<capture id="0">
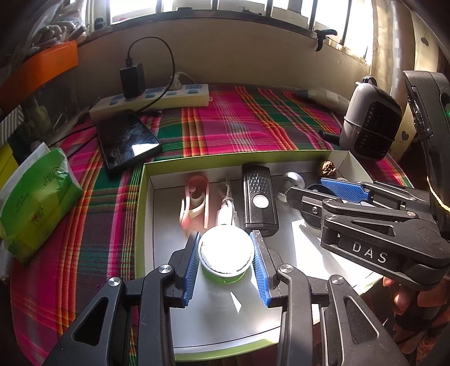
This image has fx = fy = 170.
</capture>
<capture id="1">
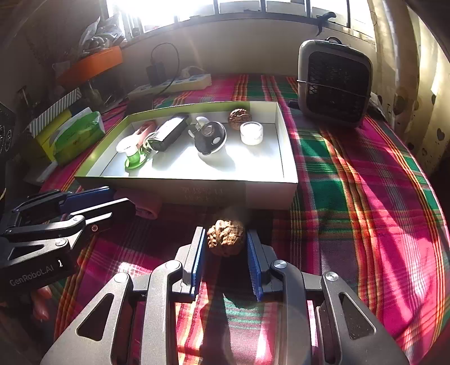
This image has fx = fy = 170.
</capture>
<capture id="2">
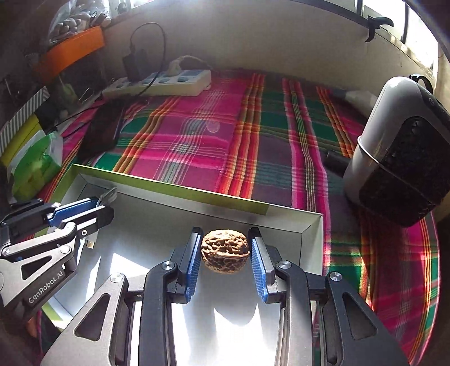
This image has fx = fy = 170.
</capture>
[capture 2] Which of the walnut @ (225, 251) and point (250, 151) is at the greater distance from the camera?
Point (250, 151).
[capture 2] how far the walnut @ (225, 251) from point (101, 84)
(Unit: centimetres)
57.6 centimeters.
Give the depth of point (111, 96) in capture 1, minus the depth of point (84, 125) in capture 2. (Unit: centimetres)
21.6 centimeters.
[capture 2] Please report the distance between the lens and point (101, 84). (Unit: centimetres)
35.7 centimeters.
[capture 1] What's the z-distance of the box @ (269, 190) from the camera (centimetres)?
12.2 centimeters.
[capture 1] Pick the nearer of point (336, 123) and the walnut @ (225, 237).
The walnut @ (225, 237).
